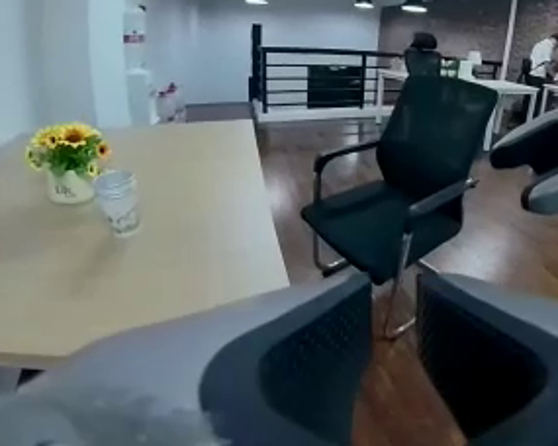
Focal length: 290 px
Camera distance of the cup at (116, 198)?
0.54 metres

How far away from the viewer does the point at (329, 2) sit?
4.42 metres

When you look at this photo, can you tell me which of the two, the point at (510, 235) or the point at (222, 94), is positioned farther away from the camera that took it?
the point at (222, 94)

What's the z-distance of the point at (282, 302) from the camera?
0.09 metres

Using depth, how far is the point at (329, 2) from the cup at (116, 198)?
5.63 metres

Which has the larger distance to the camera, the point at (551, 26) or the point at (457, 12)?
the point at (457, 12)

